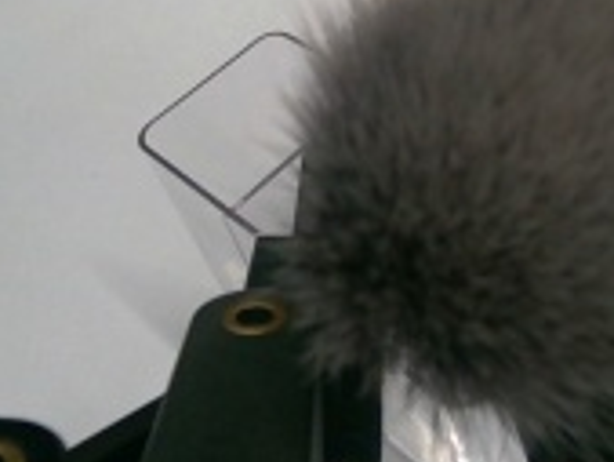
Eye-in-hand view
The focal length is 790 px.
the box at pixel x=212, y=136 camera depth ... 26.0 cm
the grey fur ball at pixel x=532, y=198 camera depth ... 6.5 cm
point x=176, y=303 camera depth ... 32.9 cm
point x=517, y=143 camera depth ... 6.6 cm
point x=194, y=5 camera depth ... 44.7 cm
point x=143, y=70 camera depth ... 42.1 cm
